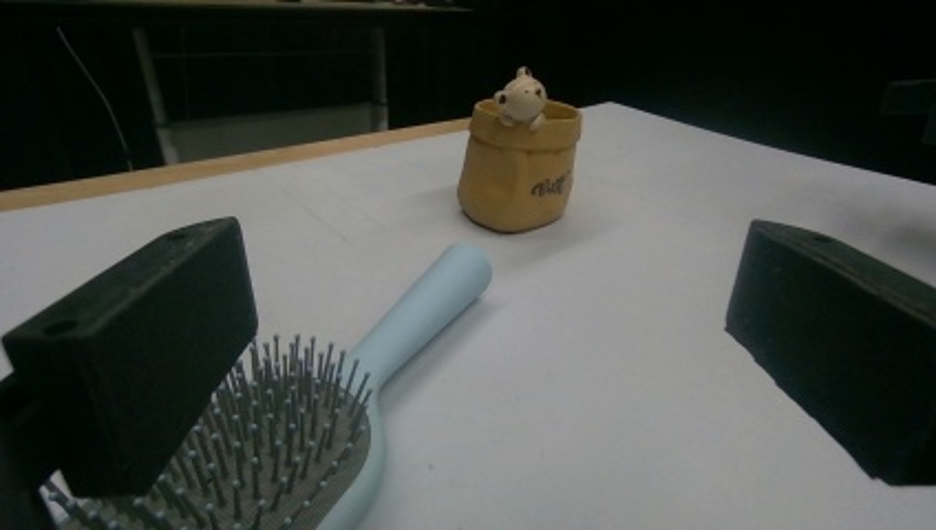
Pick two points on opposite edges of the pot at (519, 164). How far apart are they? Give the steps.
Real size ≈ 7.3 cm
Edge pixels: (506, 233), (526, 125)
Apparent size = sqrt((526 - 506)^2 + (233 - 125)^2) = 110 px
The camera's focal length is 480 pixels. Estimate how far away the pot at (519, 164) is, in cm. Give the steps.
Distance = focal length * real size / apparent size = 480 * 7.3 / 110 = 31.9 cm
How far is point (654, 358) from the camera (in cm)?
23.4
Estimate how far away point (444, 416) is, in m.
0.196
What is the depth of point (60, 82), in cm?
126.8
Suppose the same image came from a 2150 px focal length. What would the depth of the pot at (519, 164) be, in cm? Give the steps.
Distance = focal length * real size / apparent size = 2150 * 7.3 / 110 = 142.7 cm
